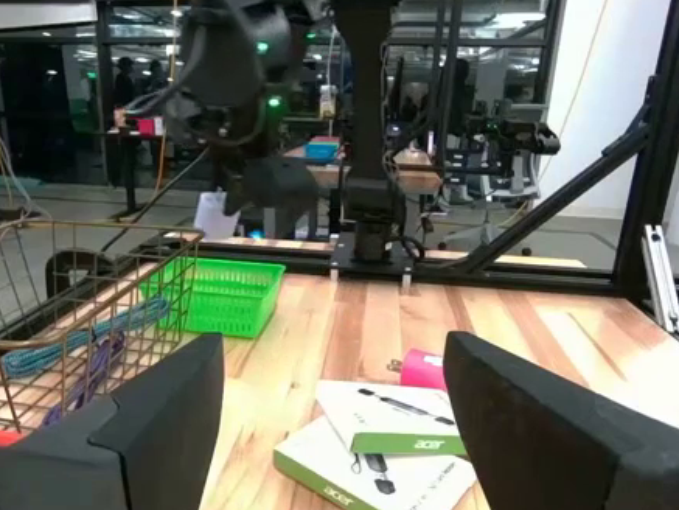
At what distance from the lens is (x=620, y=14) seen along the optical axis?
3781 millimetres

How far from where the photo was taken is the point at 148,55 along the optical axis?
3.92 m

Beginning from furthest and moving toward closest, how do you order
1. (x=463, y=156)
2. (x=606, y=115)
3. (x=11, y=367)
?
(x=606, y=115) > (x=463, y=156) > (x=11, y=367)

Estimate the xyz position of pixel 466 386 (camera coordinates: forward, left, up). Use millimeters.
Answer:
(97, -24, -25)

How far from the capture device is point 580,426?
2.67 inches

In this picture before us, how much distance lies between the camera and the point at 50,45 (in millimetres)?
3853

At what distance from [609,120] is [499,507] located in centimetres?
446.5

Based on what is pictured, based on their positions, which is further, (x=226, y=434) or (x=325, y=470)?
(x=226, y=434)

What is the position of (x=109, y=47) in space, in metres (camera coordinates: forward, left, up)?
(3.879, 1.833, 1.655)

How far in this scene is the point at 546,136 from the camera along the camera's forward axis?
70.64 inches

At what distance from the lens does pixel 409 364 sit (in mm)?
463

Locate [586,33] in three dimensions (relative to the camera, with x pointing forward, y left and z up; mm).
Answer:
(3826, -1775, 1600)

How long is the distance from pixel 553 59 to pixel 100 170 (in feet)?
12.03

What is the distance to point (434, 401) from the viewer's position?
1.346 feet

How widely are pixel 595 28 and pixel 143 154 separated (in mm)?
3563

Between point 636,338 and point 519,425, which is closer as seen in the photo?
point 519,425

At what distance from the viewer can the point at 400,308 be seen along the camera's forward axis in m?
0.67

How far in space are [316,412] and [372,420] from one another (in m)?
0.08

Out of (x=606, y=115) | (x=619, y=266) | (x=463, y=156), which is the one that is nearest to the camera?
(x=619, y=266)

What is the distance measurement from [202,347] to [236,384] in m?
0.39

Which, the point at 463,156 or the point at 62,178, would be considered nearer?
the point at 463,156

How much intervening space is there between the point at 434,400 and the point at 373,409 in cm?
6.3

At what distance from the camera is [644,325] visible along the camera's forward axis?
0.66m
